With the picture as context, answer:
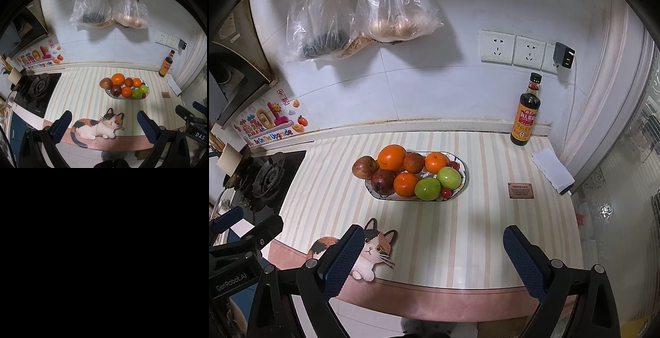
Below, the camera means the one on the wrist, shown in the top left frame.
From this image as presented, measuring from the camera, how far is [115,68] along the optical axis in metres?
0.59

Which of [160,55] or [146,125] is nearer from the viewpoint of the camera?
[146,125]

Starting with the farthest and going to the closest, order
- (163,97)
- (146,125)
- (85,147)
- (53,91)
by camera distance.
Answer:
(53,91) > (163,97) > (85,147) > (146,125)

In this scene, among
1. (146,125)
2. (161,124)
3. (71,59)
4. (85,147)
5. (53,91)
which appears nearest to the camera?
(146,125)

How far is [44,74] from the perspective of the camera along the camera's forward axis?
553mm

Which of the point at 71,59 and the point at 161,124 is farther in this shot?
the point at 71,59

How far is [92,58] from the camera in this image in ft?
1.83

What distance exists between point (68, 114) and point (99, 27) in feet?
1.37

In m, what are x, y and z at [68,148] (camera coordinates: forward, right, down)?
(0.846, -0.547, 0.931)

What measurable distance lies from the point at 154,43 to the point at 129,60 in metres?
0.23

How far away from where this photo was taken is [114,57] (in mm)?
532

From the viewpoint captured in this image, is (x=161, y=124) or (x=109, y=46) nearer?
(x=161, y=124)

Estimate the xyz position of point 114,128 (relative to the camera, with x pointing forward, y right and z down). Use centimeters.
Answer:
(35.5, 4.9, 20.1)

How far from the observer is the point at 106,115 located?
1.307 feet

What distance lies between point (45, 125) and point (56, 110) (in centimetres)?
13.4

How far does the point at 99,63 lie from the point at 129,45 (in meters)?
0.26

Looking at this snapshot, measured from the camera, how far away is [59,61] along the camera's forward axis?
0.59 meters

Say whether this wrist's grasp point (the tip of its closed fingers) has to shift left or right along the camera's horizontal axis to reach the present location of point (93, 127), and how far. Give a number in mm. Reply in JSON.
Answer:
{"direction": "left", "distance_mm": 50}

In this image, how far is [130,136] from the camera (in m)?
0.32

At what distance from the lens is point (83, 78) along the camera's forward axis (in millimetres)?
548

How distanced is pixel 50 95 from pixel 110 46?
53.5cm

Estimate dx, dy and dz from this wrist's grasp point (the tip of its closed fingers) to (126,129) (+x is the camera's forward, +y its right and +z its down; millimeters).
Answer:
(216, 115, 173)

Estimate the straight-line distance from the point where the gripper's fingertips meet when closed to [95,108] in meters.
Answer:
0.30

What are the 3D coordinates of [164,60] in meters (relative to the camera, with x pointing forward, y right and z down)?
(0.469, 0.478, -0.214)

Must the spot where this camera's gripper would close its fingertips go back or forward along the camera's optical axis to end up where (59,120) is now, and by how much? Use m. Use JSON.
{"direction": "back", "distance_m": 0.051}

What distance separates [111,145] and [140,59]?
1.880 feet

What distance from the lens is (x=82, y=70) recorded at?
1.969 feet
